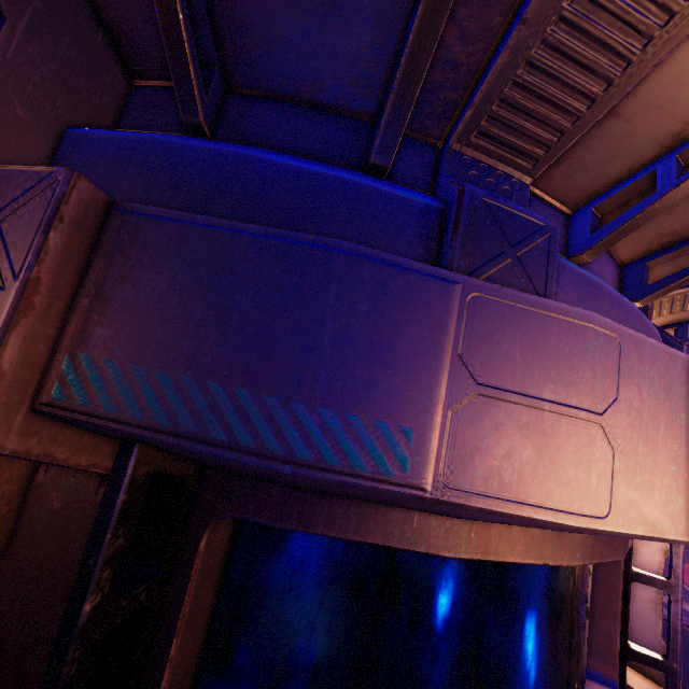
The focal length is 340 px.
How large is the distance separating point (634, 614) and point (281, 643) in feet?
12.0

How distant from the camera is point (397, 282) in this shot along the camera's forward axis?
101 centimetres

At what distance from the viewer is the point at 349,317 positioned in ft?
3.19

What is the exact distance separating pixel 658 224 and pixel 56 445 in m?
2.79

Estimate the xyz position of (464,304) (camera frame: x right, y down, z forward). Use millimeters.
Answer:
(362, -122, 1038)

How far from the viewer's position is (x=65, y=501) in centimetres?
132

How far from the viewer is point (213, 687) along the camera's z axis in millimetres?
1482

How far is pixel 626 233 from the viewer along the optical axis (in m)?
1.58

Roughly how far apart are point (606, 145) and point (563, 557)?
1.88m

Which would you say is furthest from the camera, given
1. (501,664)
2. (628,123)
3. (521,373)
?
(501,664)

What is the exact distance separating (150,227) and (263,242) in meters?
0.35

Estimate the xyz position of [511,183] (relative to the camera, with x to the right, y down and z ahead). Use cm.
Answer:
(73, -70, 150)

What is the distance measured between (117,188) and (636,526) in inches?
80.9

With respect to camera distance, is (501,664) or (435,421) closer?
(435,421)

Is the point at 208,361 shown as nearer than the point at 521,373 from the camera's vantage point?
Yes

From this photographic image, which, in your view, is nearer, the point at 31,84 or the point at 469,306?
the point at 469,306

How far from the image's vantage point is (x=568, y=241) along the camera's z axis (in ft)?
5.68

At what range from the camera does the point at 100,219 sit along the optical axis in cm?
105

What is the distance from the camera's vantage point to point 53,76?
1259mm

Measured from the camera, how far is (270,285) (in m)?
0.99

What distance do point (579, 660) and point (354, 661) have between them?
1665mm

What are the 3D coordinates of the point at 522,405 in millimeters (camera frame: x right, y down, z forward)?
(526, 179, 1017)

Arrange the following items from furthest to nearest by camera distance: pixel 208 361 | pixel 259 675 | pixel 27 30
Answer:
pixel 259 675, pixel 27 30, pixel 208 361
